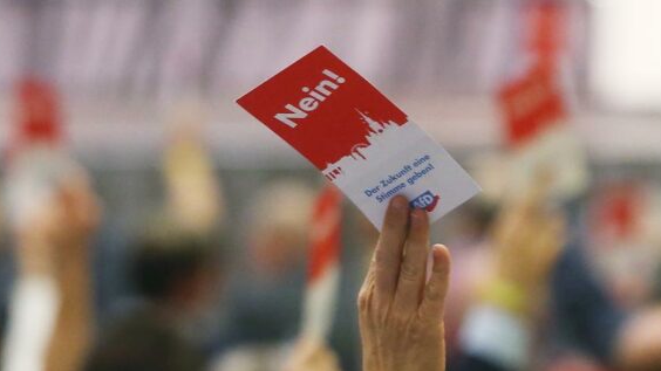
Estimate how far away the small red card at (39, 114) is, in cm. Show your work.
Edge pixels: (38, 77), (41, 143)
True size ≈ 10.8 cm
Size in the image = √((41 − 38)² + (143 − 77)²) = 66 px
Focal length ≈ 3830 px
Depth = focal length × true size ÷ size in the image = 3830 × 10.8 ÷ 66 = 626.7 cm
